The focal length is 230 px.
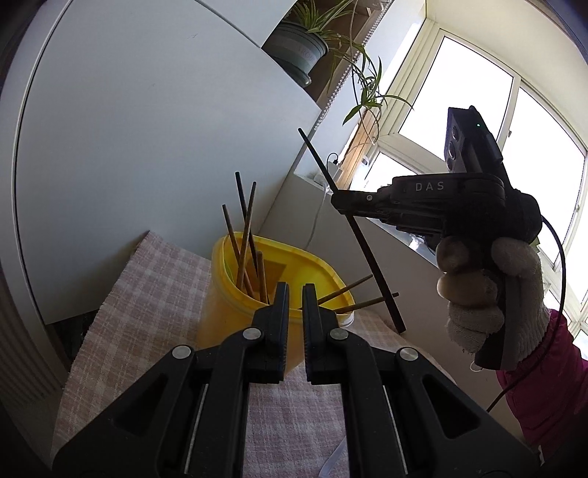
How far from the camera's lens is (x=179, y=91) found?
0.230 m

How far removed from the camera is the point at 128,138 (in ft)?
0.707

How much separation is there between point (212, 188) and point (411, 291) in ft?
1.831

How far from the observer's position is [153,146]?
0.826 feet

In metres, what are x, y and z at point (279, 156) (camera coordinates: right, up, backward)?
(-0.038, 0.198, -0.554)

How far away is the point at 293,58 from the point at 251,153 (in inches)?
9.55

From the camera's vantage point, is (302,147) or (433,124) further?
(433,124)

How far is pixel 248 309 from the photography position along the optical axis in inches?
6.19

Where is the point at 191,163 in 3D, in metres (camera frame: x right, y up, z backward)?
(-0.165, 0.115, -0.327)

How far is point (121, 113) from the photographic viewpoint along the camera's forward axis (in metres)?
0.189

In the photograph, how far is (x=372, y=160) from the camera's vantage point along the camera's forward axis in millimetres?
1299

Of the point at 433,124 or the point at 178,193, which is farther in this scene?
the point at 433,124

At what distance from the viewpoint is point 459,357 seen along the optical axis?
1.545ft

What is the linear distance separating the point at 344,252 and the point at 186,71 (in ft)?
1.829

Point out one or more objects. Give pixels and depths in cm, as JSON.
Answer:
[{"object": "container", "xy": [229, 309], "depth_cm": 16.5}]

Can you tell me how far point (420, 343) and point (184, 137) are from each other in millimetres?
749

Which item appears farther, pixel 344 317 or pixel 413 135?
pixel 413 135

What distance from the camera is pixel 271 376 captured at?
0.065 metres
